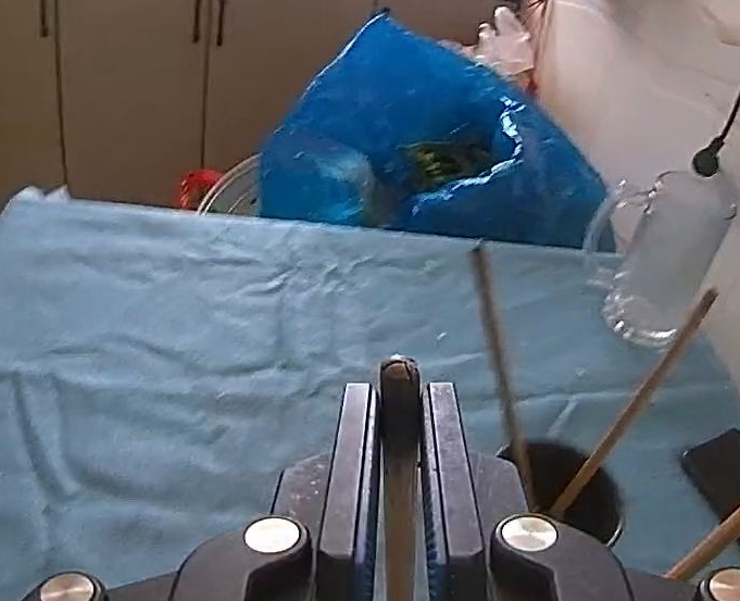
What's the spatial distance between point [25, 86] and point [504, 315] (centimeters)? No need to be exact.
138
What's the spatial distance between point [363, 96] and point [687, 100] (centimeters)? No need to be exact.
45
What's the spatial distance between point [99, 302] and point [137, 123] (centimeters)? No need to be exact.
115
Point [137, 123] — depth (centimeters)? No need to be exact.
153
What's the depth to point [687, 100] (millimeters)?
822
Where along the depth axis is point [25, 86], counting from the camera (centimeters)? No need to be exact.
142
